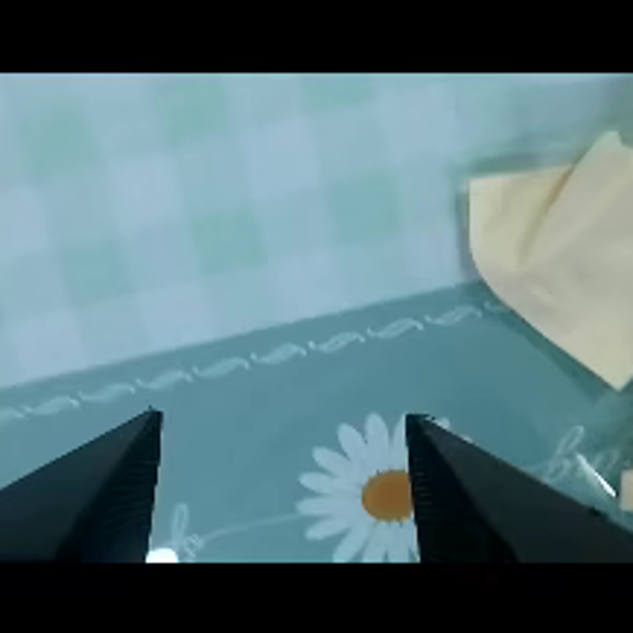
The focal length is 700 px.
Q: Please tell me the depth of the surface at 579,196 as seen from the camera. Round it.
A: 40 centimeters.
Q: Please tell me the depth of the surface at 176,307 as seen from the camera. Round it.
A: 40 centimeters.
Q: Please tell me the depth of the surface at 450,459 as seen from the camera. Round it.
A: 10 centimeters.
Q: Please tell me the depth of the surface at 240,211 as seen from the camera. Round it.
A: 39 centimeters.
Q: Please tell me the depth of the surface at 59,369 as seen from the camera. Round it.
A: 41 centimeters.
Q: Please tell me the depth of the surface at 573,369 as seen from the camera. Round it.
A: 42 centimeters.
